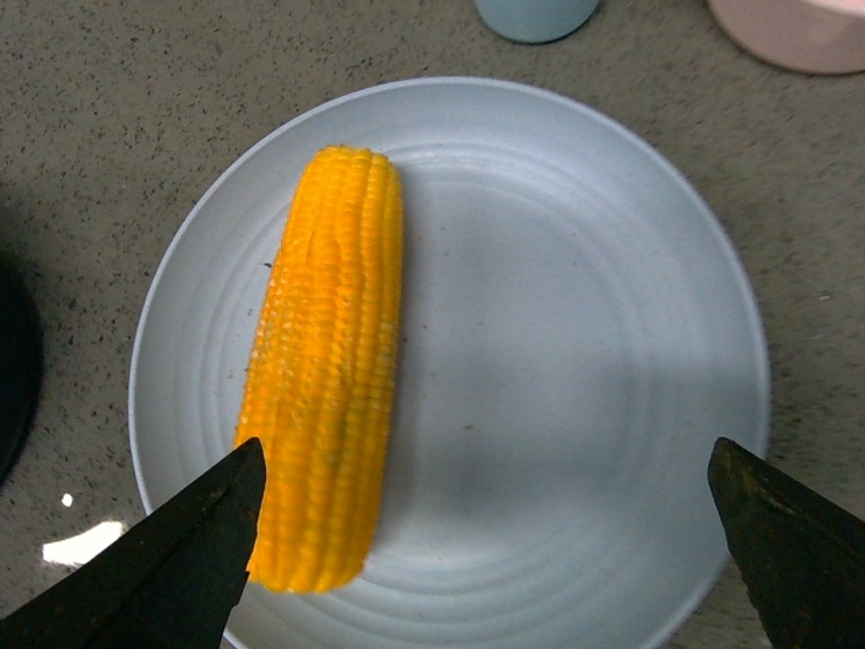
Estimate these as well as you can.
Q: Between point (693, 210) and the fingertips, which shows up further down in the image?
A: The fingertips
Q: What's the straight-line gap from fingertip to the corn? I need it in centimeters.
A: 8.5 cm
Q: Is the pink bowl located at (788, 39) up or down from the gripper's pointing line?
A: Up
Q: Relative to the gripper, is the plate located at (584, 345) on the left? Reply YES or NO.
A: NO
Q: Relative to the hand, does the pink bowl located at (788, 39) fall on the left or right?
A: Right
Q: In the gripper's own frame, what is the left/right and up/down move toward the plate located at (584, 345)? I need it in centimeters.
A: Right: 4.8 cm / down: 3.5 cm
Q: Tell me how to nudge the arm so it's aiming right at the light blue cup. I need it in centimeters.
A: Right: 2.9 cm / up: 7.0 cm
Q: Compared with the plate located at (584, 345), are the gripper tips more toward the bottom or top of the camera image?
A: Bottom
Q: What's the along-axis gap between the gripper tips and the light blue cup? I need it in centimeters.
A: 17.9 cm
